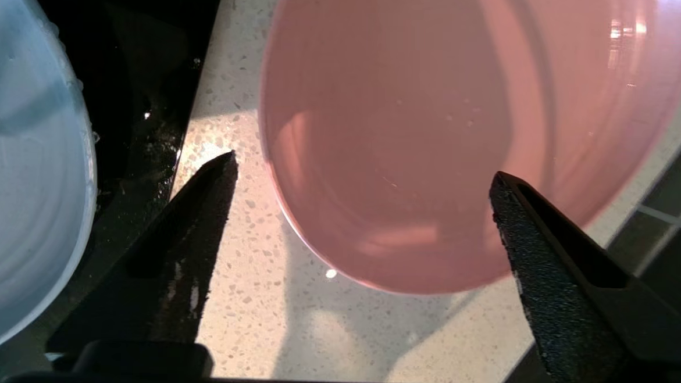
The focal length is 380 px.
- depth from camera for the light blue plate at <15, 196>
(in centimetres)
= 13.2
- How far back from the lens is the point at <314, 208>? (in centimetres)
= 17.4
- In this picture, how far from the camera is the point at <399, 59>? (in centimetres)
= 16.1
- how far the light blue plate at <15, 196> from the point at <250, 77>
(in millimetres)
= 96
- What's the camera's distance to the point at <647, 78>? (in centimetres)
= 20.2
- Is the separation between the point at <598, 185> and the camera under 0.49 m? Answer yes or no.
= Yes.
